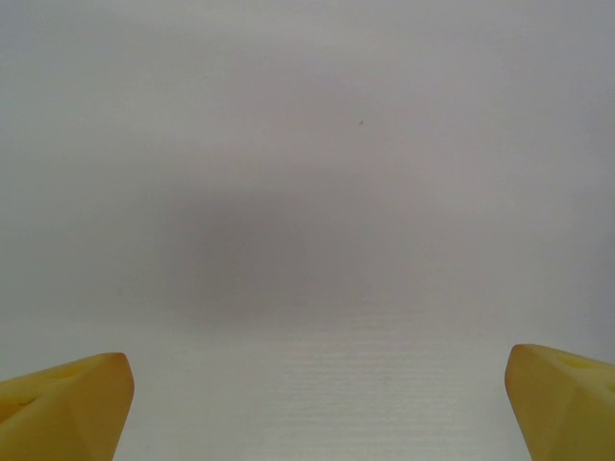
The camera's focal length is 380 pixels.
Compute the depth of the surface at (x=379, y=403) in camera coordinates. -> Approximately 20.9 cm.
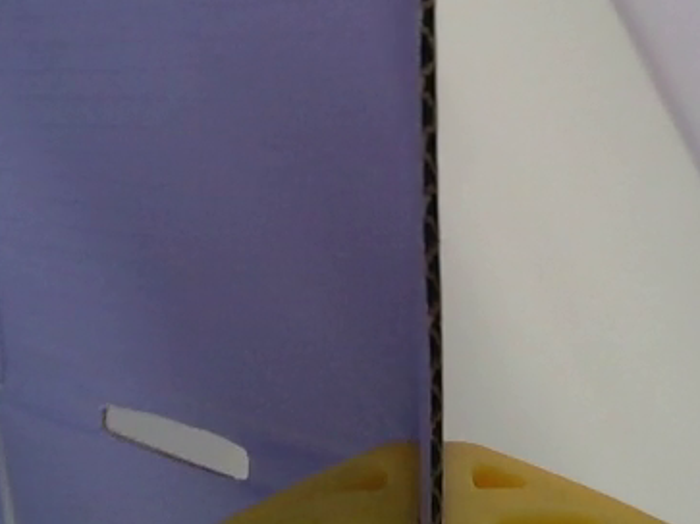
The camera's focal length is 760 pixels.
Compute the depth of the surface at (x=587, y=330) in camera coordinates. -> Approximately 36.2 cm.
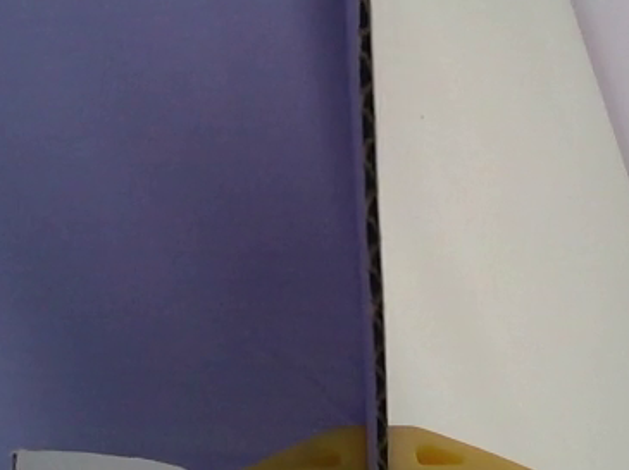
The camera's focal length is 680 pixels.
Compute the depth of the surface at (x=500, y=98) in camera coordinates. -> Approximately 35.7 cm.
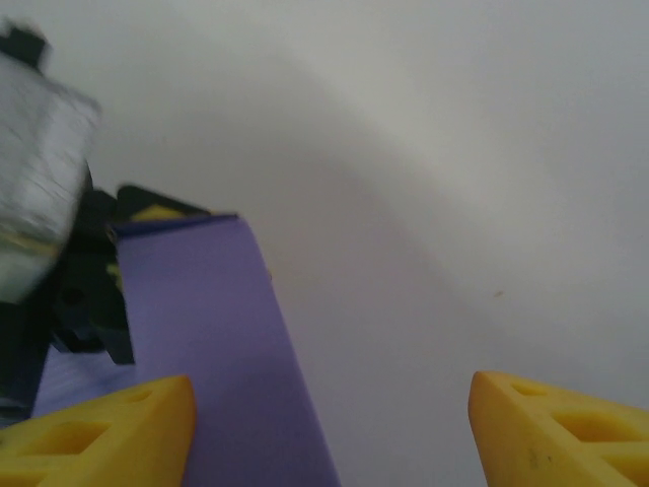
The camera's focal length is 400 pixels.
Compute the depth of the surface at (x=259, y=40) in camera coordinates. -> Approximately 29.2 cm.
